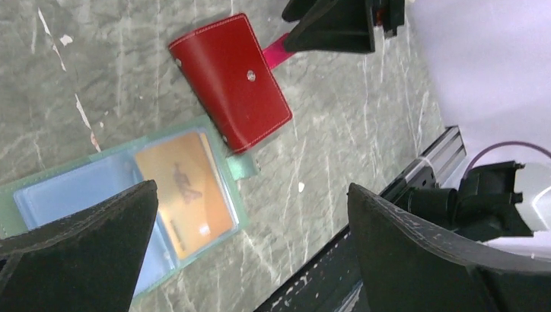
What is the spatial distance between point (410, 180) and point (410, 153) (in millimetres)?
48

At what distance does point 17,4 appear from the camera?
0.649ft

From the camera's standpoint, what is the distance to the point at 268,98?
0.963 feet

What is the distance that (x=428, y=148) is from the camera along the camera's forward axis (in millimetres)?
600

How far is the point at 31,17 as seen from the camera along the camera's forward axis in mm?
202

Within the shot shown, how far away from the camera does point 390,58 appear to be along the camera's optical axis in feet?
1.737

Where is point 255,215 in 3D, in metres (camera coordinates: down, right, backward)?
(0.055, -0.019, -0.306)

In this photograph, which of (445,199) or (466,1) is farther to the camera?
(466,1)

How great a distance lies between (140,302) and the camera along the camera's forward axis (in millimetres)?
228

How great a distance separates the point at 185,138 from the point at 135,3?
0.113 metres

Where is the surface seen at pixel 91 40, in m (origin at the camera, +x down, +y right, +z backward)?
(-0.082, -0.130, -0.225)

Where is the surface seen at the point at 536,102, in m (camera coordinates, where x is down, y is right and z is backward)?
(-0.094, 0.459, -0.585)

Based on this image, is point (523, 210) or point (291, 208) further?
point (523, 210)

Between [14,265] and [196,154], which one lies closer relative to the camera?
[14,265]

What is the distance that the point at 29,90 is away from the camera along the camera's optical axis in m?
0.197

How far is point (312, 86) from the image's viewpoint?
0.385m

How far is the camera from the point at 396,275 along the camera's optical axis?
0.095 metres

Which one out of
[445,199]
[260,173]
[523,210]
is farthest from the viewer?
[445,199]

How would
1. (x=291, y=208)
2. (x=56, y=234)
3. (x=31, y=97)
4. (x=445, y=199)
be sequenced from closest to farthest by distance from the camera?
(x=56, y=234) → (x=31, y=97) → (x=291, y=208) → (x=445, y=199)

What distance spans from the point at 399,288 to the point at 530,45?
65.3 cm

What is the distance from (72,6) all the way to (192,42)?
0.277 feet

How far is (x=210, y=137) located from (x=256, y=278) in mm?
134

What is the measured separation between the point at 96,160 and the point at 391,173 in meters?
0.396
